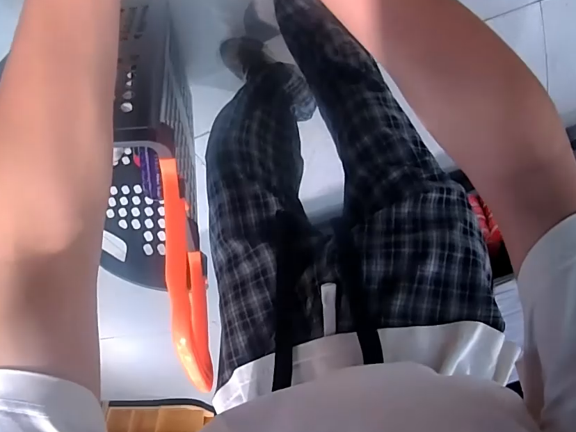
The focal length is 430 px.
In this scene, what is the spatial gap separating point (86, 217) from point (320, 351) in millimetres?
326

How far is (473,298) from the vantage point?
470 mm

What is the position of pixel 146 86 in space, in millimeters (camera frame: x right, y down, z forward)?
(-207, -198, 606)

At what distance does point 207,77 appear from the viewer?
115.6 cm

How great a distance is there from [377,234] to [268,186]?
0.633 feet

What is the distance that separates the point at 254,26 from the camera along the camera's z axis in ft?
3.389

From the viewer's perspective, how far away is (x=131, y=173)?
943 millimetres

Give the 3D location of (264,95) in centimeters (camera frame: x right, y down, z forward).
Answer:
(-4.3, -25.5, 89.9)

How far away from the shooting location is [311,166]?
139.5cm

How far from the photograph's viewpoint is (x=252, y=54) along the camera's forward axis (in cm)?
105.8

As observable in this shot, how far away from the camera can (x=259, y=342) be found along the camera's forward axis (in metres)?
0.545

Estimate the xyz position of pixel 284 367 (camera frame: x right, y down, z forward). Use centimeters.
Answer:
(0.4, 17.3, 47.9)

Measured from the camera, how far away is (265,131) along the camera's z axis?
2.452ft

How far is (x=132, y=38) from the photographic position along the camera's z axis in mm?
715

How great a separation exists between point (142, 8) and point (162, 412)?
0.824 m
